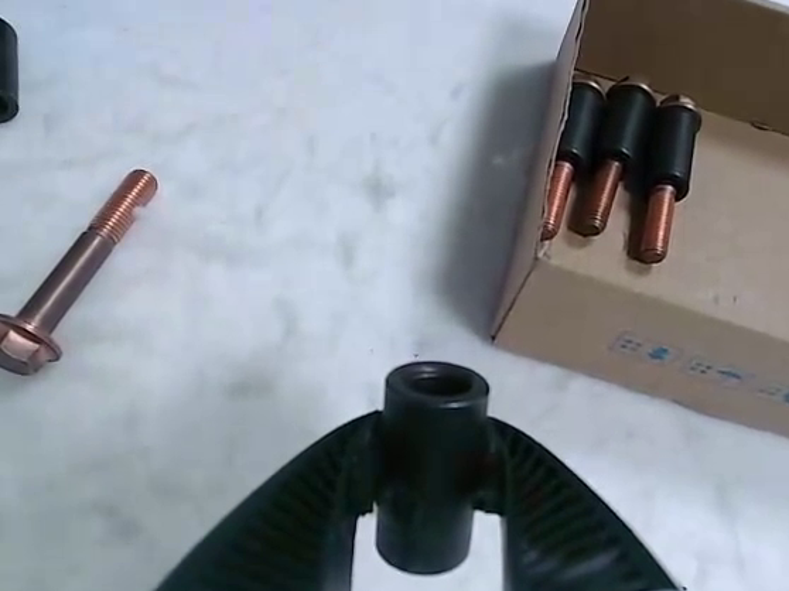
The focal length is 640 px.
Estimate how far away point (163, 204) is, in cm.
21.3
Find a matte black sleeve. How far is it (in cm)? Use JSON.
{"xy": [431, 496], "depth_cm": 12.1}
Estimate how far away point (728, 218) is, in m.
0.253
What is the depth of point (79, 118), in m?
0.223
